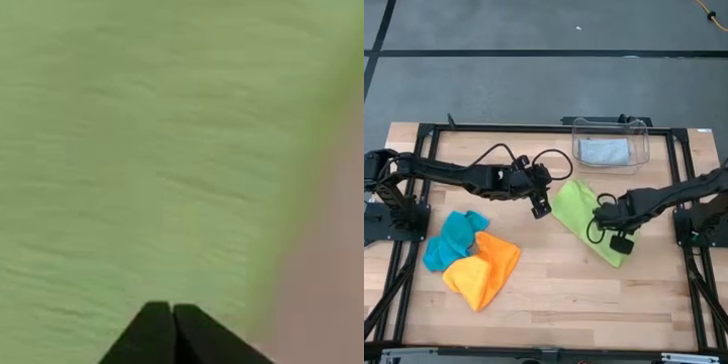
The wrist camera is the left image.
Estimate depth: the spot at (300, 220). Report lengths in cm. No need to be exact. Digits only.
15
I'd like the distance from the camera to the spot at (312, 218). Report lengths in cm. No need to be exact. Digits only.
15
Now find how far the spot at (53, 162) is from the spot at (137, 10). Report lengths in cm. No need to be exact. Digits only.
4
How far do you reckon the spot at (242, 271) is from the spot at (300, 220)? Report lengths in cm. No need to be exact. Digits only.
2
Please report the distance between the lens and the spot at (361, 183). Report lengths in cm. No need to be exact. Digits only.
15
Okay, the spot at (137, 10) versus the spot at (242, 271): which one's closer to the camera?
spot at (137, 10)
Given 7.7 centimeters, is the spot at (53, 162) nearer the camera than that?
nope
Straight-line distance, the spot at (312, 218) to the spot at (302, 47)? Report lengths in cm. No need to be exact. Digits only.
4
